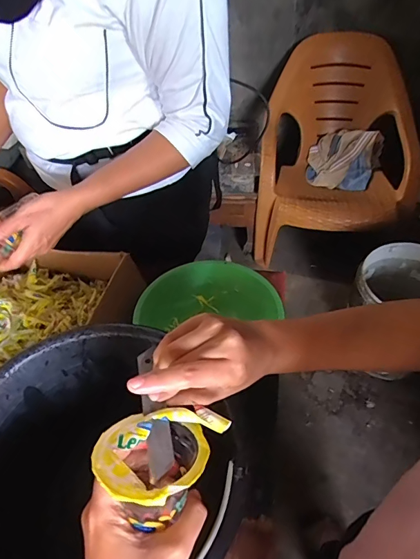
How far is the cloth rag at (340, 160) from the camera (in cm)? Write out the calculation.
Opposite edges: (307, 160), (379, 160)
True size ≈ 29.4 cm
Apparent size = 379 - 307 = 72 px
Focal length ≈ 410 px
Distance = focal length × true size / apparent size = 410 × 29.4 / 72 = 167.4 cm
